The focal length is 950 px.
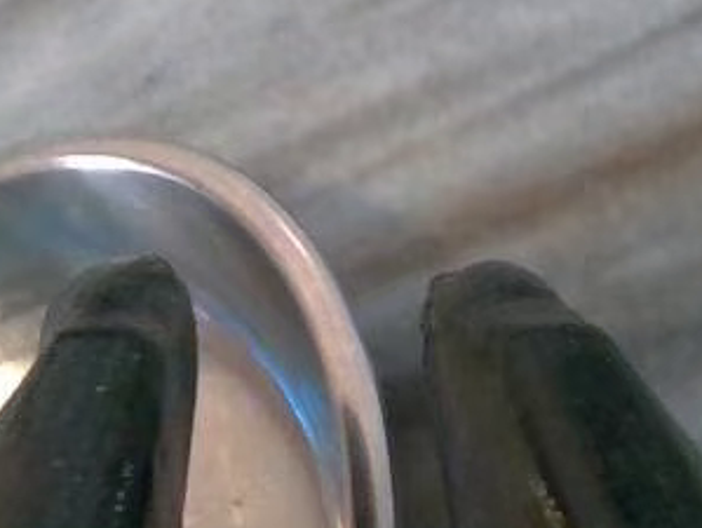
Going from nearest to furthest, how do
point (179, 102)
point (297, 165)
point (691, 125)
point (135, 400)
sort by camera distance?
point (135, 400), point (691, 125), point (297, 165), point (179, 102)

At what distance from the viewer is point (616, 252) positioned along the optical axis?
4.97 inches

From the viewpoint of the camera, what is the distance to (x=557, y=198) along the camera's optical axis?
13.6cm

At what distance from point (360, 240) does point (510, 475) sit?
8.1 cm

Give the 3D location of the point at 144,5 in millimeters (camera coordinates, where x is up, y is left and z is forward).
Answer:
(61, 49, 225)

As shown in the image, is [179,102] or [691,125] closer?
[691,125]

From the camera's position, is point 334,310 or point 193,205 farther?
point 193,205

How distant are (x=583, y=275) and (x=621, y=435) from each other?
0.190 ft

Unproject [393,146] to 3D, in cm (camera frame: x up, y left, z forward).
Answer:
(1.9, -0.7, 15.7)

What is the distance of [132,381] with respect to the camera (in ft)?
0.24

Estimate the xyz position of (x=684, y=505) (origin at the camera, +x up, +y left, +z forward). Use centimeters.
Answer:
(-1.6, -2.3, 6.6)

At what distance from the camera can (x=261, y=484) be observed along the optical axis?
0.14 m

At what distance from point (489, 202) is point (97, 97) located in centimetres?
10.9

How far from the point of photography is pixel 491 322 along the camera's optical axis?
8.9cm

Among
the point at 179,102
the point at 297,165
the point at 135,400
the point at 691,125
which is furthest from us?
the point at 179,102

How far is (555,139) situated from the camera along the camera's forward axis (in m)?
0.14

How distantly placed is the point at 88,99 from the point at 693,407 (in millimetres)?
153

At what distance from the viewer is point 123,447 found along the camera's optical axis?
0.07 meters

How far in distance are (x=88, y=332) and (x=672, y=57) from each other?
0.10 metres

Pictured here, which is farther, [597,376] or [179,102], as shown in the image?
[179,102]

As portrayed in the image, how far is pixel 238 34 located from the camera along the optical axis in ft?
0.65

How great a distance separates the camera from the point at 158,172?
15.1 cm

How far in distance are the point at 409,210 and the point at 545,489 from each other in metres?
0.08
